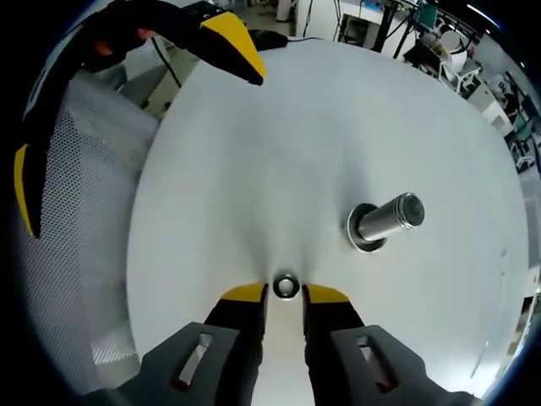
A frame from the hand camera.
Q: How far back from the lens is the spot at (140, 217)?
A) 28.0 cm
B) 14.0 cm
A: B)
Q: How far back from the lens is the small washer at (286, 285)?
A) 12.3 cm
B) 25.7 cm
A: A)
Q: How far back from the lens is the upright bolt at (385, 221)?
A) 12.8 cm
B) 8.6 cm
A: B)
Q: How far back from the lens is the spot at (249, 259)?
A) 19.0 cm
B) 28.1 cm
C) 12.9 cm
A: C)
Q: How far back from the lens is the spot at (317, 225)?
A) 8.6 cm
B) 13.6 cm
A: B)
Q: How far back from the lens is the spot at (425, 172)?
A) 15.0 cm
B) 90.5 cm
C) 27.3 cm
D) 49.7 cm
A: A)
